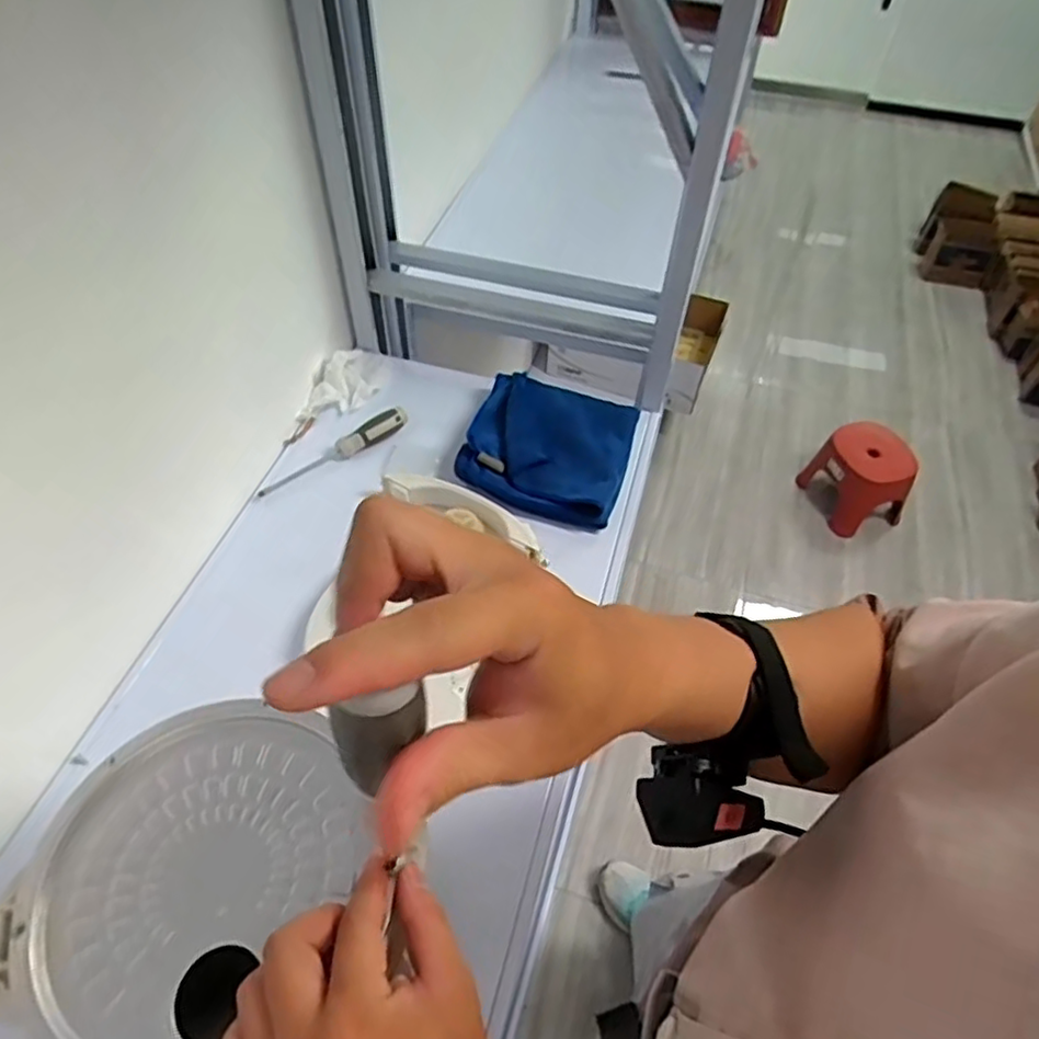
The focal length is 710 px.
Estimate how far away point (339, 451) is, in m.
0.78
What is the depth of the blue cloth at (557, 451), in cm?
78.8
